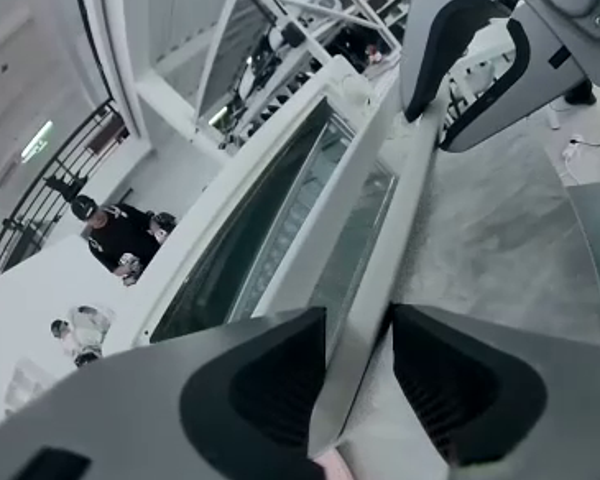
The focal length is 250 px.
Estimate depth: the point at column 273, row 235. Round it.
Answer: About 0.28 m.
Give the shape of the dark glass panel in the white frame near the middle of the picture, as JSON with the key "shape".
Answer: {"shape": "rectangular"}
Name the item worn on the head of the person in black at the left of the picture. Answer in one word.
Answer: Cap
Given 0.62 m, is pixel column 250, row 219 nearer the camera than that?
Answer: Yes.
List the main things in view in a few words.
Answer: Gripper fingers, white-framed glass panels, people, railing
